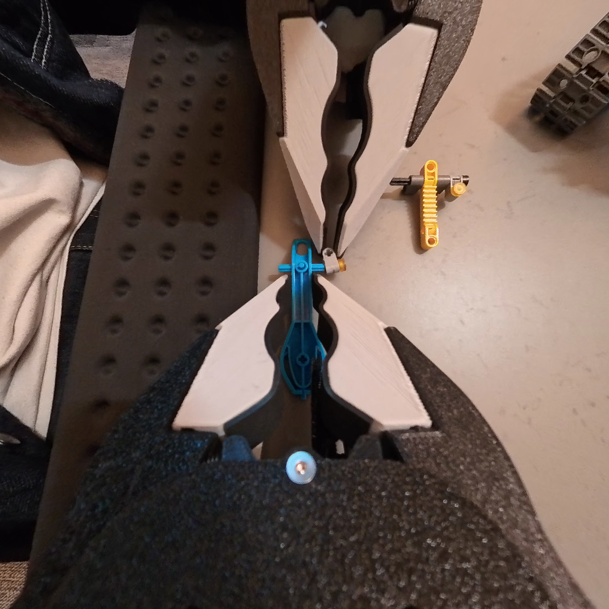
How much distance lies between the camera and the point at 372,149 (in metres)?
0.123

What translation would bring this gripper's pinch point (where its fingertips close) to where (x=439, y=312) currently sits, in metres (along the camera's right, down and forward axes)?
(0.084, 0.020, 0.006)

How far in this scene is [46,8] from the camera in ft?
0.630

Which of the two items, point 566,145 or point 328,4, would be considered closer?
point 328,4

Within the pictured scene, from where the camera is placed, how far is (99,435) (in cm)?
12.7

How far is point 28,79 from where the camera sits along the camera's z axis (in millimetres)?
155

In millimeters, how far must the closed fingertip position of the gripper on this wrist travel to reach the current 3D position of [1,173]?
235

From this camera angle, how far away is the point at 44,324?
0.193 m

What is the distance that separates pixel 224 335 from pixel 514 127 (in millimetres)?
251

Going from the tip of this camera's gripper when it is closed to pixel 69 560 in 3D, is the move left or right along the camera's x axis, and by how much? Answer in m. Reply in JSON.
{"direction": "left", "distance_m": 0.039}

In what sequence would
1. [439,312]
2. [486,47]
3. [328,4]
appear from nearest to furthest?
[328,4] → [439,312] → [486,47]

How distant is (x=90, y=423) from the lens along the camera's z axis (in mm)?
128

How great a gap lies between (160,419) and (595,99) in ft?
0.909

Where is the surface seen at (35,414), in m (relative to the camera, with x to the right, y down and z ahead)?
(-0.208, 0.085, 0.198)

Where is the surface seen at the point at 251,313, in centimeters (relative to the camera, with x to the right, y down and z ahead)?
(-2.1, 0.4, 10.2)

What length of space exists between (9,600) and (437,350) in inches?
21.08

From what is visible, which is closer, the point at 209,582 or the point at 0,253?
the point at 209,582

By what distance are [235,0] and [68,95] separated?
14.1 cm

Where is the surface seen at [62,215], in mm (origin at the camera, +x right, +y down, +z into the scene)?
(-181, -67, 191)

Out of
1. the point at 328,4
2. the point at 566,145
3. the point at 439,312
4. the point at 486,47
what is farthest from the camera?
the point at 486,47

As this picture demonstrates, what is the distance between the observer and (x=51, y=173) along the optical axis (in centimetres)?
18.9

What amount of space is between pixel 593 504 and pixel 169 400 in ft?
0.695

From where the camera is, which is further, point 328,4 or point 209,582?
point 328,4

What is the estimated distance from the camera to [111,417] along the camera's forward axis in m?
0.129

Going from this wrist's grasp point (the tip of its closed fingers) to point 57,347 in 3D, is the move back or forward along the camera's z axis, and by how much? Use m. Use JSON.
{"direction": "forward", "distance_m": 0.049}

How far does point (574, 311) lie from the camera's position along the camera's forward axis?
0.156 metres

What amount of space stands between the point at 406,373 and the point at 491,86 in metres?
0.252
